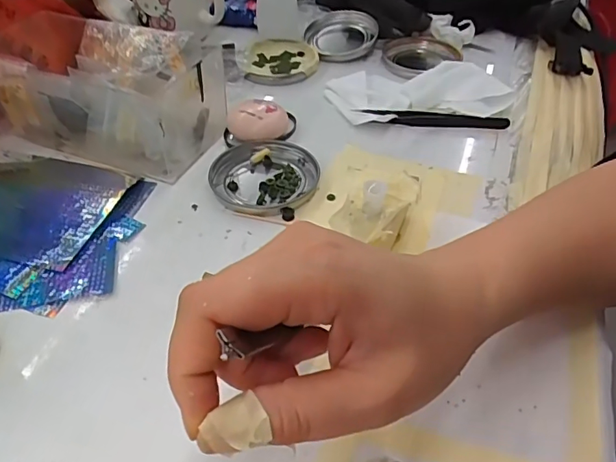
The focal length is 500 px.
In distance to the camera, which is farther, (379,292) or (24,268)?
(24,268)

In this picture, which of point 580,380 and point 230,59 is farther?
point 230,59

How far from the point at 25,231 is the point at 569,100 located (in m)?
0.46

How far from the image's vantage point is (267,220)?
1.110ft

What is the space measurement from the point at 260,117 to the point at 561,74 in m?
0.29

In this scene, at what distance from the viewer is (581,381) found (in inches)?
10.08

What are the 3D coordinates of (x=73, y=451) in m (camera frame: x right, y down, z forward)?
(-0.108, 0.102, 0.229)

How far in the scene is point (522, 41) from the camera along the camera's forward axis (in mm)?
542

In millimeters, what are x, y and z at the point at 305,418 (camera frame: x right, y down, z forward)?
(-1, 58, 155)

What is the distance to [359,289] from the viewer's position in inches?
6.22

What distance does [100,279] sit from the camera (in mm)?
299

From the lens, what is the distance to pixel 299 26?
1.856 feet

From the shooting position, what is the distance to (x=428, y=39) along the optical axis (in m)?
0.53

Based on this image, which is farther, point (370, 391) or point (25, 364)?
point (25, 364)

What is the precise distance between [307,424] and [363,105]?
337 mm

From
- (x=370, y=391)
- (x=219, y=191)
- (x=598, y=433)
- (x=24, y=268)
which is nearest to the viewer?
(x=370, y=391)

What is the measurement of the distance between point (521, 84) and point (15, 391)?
1.546 ft

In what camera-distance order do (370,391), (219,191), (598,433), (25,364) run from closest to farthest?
(370,391) → (598,433) → (25,364) → (219,191)

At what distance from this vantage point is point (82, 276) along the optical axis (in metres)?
0.30

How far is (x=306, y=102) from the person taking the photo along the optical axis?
45.1 cm

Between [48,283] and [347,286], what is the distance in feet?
0.72

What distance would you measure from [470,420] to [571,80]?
0.37 meters

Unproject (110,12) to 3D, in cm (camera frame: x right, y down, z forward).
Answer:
(-18.7, -20.8, 47.2)
